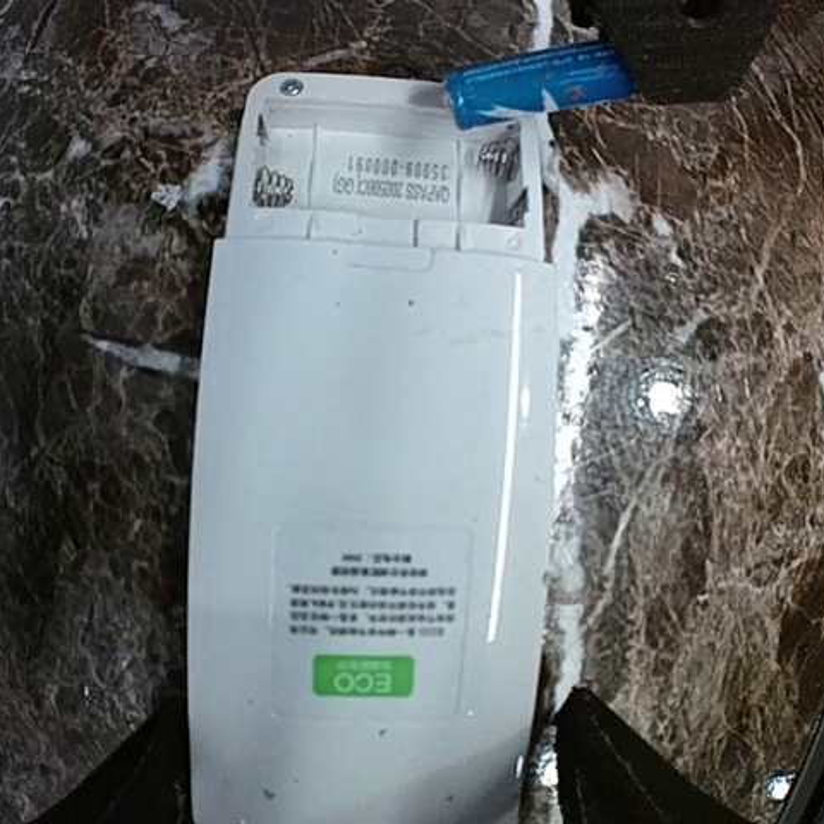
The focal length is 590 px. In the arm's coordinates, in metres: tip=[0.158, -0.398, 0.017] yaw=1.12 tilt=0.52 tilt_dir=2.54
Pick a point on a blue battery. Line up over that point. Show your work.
Blue battery: at (574, 76)
Where the gripper would land: (380, 726)
Gap right in the picture ~ 0.029 m
Gap up in the picture ~ 0.101 m
Picture right, in the arm's axes = (cos(yaw), sin(yaw)) = (cos(1.12), sin(1.12)) = (0.436, 0.900)
Picture up, in the arm's axes = (-sin(yaw), cos(yaw)) = (-0.900, 0.436)
Move = gap right * picture right + gap up * picture up = 0.029 * (0.436, 0.900) + 0.101 * (-0.900, 0.436) = (-0.078, 0.070) m
Goal = tip + move = (0.158, -0.398) + (-0.078, 0.070) = (0.080, -0.328) m
Length of the move = sqrt((-0.078)**2 + 0.070**2) = 0.105 m
Lined up to begin with (within 0.02 m)? 0.105 >= 0.02, so no
